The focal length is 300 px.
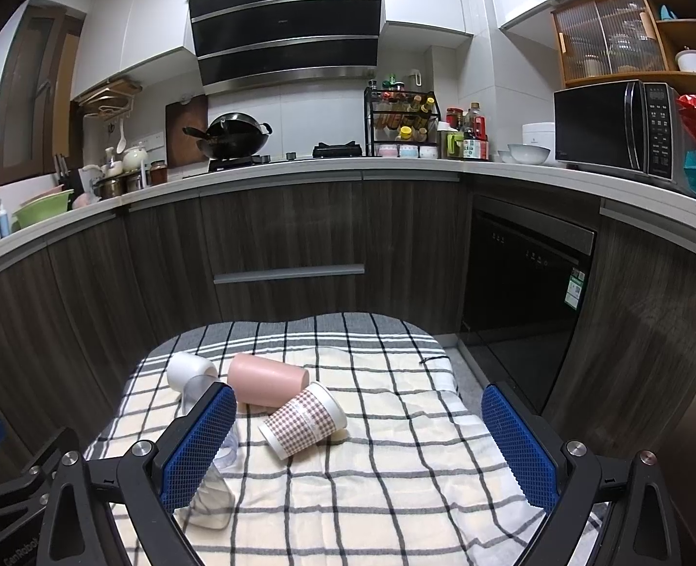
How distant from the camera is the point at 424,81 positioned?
4.211ft

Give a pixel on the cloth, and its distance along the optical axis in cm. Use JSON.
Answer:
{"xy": [354, 499], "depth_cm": 26.2}

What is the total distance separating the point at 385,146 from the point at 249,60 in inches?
32.45

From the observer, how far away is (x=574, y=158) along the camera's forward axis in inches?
25.13

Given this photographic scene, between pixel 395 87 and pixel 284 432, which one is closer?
pixel 284 432

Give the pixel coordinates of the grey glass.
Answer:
(210, 497)

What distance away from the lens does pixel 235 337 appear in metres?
0.59

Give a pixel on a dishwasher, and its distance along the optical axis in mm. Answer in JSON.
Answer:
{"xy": [523, 296], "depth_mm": 731}

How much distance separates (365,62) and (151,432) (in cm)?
159.9

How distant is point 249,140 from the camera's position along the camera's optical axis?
1.13 m

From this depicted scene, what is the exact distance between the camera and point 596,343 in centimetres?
44.4

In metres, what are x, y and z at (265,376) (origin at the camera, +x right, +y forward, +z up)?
(-0.112, 0.382, -0.126)

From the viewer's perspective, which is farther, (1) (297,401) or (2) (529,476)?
(1) (297,401)

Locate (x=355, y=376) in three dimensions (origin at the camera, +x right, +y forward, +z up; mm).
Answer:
(12, 463, -149)

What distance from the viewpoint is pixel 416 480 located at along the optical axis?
0.28 meters

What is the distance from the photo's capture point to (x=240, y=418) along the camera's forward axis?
1.253 ft

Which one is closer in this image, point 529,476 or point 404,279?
point 529,476

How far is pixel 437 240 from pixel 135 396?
3.493 feet

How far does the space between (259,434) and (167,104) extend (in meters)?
1.77

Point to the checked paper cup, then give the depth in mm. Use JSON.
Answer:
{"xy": [302, 419], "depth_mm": 315}

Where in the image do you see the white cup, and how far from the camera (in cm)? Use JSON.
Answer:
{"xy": [189, 370], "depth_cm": 39.0}

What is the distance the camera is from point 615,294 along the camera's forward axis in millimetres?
392
